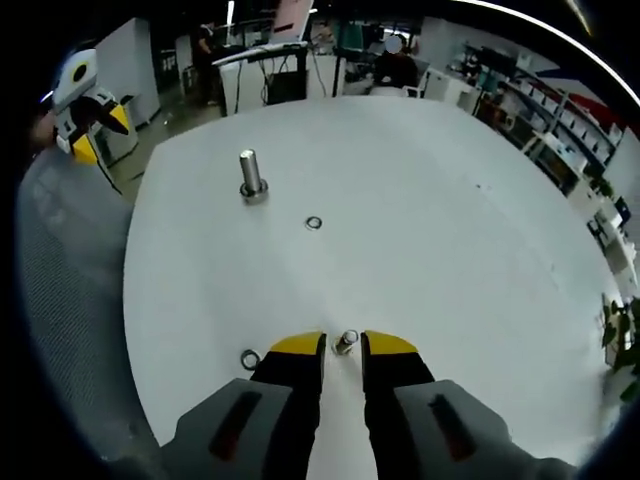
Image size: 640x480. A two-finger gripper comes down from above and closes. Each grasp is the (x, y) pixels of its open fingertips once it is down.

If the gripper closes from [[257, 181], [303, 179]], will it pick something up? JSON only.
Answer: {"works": false, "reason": "finger_hits_object"}

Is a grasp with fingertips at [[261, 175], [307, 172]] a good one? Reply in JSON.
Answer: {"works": false, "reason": "finger_hits_object"}

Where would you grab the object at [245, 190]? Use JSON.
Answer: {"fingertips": [[229, 182], [272, 168]]}

